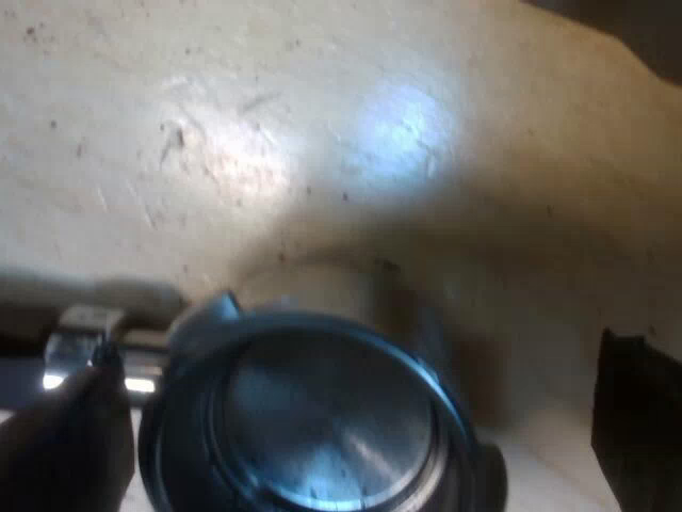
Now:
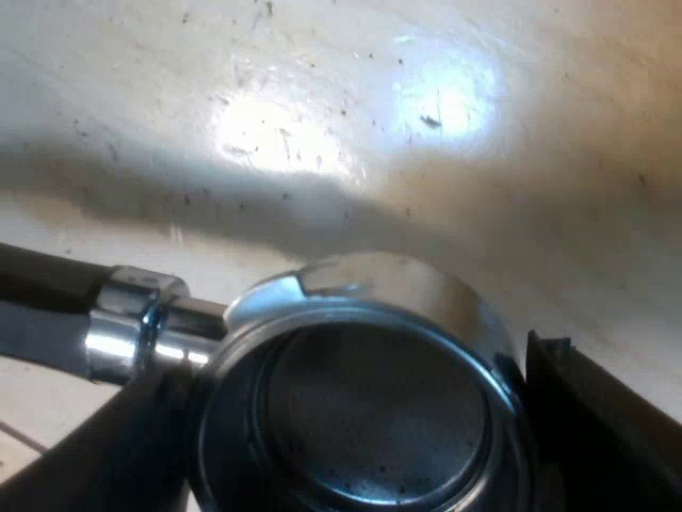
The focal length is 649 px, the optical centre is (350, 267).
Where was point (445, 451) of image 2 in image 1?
moved
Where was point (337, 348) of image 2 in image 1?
moved
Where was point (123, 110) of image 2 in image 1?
[12, 259]
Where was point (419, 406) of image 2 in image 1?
moved
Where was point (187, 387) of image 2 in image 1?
on the gripper
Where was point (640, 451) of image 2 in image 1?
on the gripper
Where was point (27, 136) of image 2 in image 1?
out of view
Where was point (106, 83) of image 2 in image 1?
out of view
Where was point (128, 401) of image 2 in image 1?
on the gripper
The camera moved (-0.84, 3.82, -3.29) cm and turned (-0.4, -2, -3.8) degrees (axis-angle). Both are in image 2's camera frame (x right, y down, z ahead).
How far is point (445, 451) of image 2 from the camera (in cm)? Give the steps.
In image 1: it moved, so can't triangulate
Depth by eye ≈ 12.7 cm
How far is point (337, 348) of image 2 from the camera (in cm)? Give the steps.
In image 1: it moved, so can't triangulate
Depth by eye ≈ 12.4 cm
